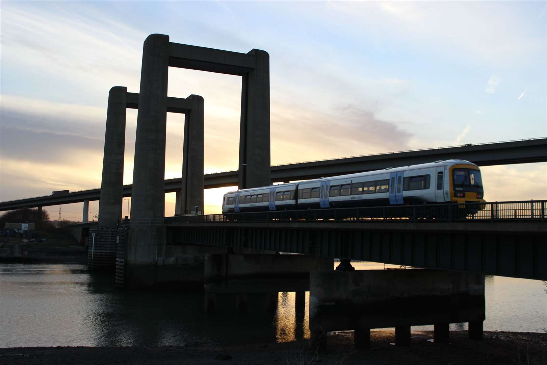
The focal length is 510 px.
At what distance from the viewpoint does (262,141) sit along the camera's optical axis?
63906mm

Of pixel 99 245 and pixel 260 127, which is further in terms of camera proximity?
pixel 99 245

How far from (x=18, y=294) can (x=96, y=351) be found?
26234 mm

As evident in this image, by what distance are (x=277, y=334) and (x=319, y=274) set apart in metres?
9.44

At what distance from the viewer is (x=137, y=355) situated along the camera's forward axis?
26.3 metres

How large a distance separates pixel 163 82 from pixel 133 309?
30299mm

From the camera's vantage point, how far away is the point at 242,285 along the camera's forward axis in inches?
1688

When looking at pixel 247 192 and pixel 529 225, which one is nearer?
pixel 529 225

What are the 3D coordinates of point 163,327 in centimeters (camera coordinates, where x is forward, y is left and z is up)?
(3594, 768, -1017)

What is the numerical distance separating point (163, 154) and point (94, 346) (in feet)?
118

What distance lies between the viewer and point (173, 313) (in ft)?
137

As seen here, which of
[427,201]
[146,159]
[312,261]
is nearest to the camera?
[427,201]

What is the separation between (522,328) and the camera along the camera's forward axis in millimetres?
36219

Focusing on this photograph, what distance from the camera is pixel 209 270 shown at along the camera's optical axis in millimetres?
43156

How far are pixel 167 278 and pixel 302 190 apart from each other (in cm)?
2377

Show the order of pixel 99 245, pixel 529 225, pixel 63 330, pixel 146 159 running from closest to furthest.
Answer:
pixel 529 225
pixel 63 330
pixel 146 159
pixel 99 245

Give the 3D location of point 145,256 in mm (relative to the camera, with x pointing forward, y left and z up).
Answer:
(57844, 14458, -8324)

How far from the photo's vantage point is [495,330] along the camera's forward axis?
115 ft

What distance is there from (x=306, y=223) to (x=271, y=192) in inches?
619

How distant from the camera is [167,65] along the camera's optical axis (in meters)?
63.4

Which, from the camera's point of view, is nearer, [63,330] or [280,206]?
[63,330]

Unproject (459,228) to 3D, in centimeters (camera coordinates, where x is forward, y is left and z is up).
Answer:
(1978, -717, -178)

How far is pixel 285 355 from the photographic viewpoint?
25625 millimetres
